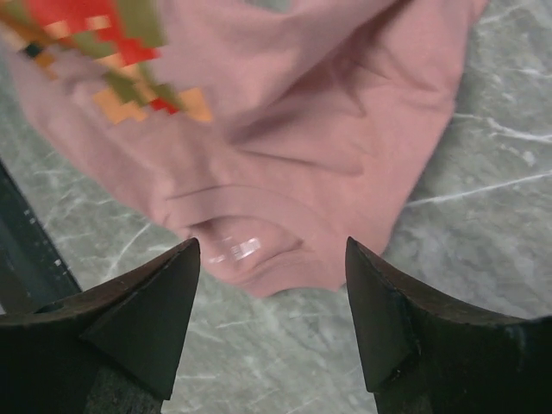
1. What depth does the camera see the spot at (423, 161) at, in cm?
About 20 cm from the camera.
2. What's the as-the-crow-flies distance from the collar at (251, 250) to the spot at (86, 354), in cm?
~19 cm
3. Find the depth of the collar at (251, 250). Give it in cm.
Roughly 25 cm from the viewpoint.
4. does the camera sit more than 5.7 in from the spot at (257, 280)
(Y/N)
Y
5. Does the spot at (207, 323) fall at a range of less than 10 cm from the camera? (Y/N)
N
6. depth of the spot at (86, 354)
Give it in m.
Roughly 0.07 m from the viewpoint.
